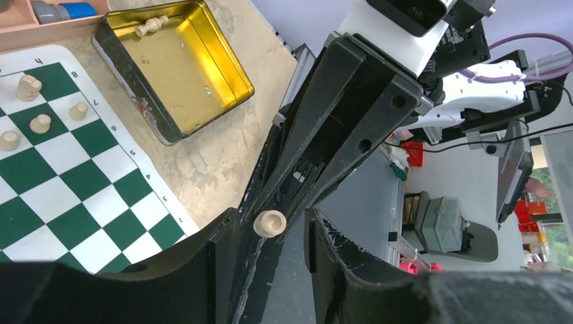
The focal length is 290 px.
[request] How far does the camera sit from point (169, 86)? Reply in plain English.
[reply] It's about 43.0 cm away.
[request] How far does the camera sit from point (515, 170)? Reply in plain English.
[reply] It's about 58.2 cm away.
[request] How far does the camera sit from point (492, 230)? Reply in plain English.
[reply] It's about 223.2 cm away.
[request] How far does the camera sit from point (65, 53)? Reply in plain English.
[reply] It's about 33.9 cm away.
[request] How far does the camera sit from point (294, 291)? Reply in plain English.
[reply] It's about 53.0 cm away.
